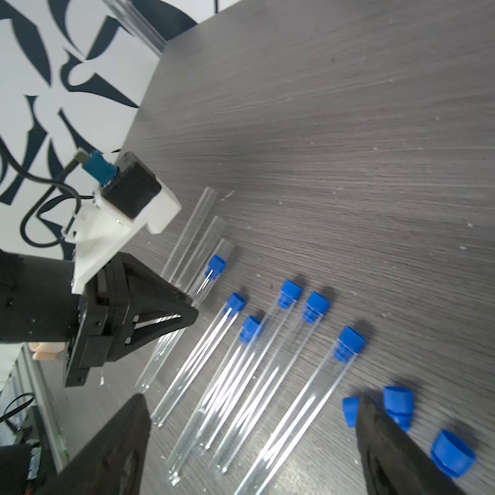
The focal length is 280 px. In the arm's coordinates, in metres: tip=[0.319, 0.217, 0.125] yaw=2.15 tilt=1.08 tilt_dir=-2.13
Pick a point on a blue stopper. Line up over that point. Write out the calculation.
Blue stopper: pixel (451, 454)
Spot straight below the gripper: (374, 405)
Error right in the picture: about 0.039 m
Error up in the picture: about -0.019 m
Picture right, in the arm's axes = (cos(yaw), sin(yaw)) = (cos(2.15), sin(2.15)) = (-0.547, 0.837)
Picture up, in the arm's axes = (-sin(yaw), cos(yaw)) = (-0.837, -0.547)
Move = error right * picture right + error up * picture up = 0.039 * (-0.547, 0.837) + (-0.019) * (-0.837, -0.547) = (-0.005, 0.043) m
Goal = tip + move = (0.319, 0.217) + (-0.005, 0.043) = (0.314, 0.260) m
Distance to move = sqrt((-0.005)^2 + 0.043^2) = 0.043 m
Lined up to begin with (within 0.02 m)? 0.043 >= 0.02, so no
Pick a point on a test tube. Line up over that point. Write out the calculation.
Test tube: pixel (286, 353)
Spot straight below the gripper: (374, 405)
Error right in the picture: about -0.064 m
Error up in the picture: about 0.034 m
Picture right, in the arm's axes = (cos(yaw), sin(yaw)) = (cos(2.15), sin(2.15)) = (-0.547, 0.837)
Picture up, in the arm's axes = (-sin(yaw), cos(yaw)) = (-0.837, -0.547)
Move = error right * picture right + error up * picture up = -0.064 * (-0.547, 0.837) + 0.034 * (-0.837, -0.547) = (0.007, -0.072) m
Goal = tip + move = (0.319, 0.217) + (0.007, -0.072) = (0.326, 0.145) m
Distance to move = sqrt(0.007^2 + (-0.072)^2) = 0.072 m
Lined up to begin with (within 0.02 m)? 0.072 >= 0.02, so no
